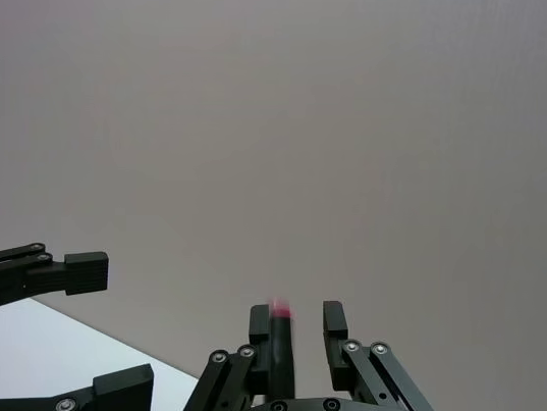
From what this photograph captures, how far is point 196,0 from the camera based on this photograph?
0.386 m

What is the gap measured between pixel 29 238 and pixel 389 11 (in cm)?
50.4

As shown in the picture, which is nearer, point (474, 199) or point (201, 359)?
point (474, 199)

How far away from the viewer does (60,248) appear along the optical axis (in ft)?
1.641

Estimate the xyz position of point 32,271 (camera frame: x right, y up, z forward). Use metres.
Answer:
(-0.100, -0.028, 0.170)

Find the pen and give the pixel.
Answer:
(280, 346)

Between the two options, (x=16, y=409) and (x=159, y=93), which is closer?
(x=16, y=409)

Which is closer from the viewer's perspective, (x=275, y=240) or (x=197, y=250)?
(x=275, y=240)

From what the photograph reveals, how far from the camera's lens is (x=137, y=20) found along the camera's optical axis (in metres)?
0.422

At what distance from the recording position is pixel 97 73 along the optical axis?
45.4 centimetres

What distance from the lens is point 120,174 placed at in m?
0.446

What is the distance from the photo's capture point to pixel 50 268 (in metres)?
0.174

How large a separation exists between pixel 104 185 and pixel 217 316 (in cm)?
20.0

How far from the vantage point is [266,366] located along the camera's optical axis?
0.136m

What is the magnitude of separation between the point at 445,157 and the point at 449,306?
0.363ft

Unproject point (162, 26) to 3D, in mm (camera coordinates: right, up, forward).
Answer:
(-113, 182, 407)

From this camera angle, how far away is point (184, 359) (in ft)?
1.369

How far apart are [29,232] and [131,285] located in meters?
0.189
